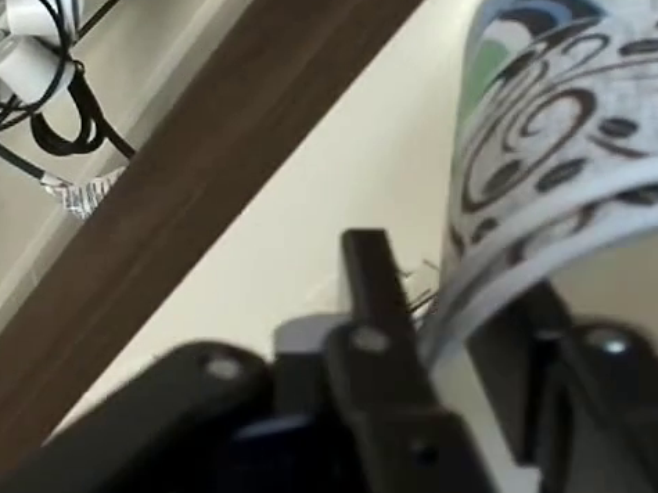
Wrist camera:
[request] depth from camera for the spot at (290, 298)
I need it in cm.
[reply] 31.6 cm.
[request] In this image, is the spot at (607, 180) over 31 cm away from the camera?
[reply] Nope.
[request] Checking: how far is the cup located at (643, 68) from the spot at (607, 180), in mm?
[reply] 34 mm.
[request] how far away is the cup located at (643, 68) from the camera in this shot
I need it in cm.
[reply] 17.2 cm.
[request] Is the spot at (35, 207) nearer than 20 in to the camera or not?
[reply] Nope.
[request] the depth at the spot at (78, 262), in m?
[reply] 0.339 m.
